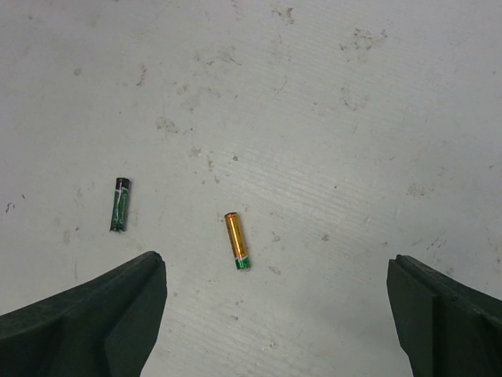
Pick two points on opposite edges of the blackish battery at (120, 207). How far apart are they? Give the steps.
True span ~ 4.3 cm
Edge pixels: (117, 232), (124, 178)
Span in pixels = sqrt((124 - 117)**2 + (232 - 178)**2) = 54 px
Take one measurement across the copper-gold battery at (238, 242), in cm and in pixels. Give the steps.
True span ~ 4.3 cm
Edge pixels: (231, 213), (245, 269)
Span in pixels = sqrt((245 - 231)**2 + (269 - 213)**2) = 58 px
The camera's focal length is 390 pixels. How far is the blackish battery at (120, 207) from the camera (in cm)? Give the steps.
Distance = focal length * true span / span in pixels = 390 * 4.3 / 54 = 31.1 cm
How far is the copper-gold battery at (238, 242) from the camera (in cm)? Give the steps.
Distance = focal length * true span / span in pixels = 390 * 4.3 / 58 = 28.9 cm
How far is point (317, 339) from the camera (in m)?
0.28
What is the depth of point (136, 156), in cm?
31.6
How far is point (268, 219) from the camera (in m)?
0.29
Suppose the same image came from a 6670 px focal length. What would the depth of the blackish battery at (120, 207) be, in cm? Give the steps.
Distance = focal length * true span / span in pixels = 6670 * 4.3 / 54 = 531.1 cm
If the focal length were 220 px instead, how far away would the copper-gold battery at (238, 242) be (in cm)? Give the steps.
Distance = focal length * true span / span in pixels = 220 * 4.3 / 58 = 16.3 cm
